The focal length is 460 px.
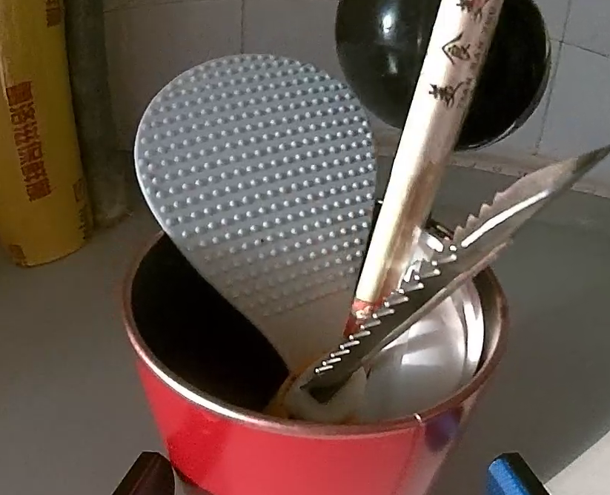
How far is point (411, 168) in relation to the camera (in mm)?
90

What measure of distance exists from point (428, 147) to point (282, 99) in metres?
0.05

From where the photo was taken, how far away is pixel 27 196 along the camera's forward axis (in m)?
0.35

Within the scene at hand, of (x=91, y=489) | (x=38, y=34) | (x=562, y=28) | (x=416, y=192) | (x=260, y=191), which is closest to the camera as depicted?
(x=416, y=192)

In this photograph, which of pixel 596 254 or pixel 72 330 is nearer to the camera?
pixel 72 330

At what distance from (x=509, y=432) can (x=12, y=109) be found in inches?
17.87

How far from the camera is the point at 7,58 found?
0.29 metres

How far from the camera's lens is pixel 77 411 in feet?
0.85

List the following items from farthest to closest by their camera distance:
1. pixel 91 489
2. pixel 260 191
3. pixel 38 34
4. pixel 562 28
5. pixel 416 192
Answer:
1. pixel 562 28
2. pixel 38 34
3. pixel 91 489
4. pixel 260 191
5. pixel 416 192

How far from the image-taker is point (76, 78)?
0.37 meters

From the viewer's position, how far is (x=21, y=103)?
314 millimetres

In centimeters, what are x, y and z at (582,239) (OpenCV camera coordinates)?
(34.4, -2.5, 49.2)

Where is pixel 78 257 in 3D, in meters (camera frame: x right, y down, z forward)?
(-0.222, 0.001, 0.407)

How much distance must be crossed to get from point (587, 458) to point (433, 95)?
280 millimetres

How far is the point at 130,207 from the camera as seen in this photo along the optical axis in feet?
1.54

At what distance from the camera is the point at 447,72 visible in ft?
0.25

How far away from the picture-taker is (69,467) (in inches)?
8.87

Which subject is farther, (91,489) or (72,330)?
(72,330)

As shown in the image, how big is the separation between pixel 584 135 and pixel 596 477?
0.41 metres

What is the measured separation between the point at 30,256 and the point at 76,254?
4.9 centimetres

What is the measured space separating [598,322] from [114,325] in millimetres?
429

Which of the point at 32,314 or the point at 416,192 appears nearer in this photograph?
the point at 416,192

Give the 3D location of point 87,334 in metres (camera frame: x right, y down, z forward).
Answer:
(-0.171, 0.061, 0.322)
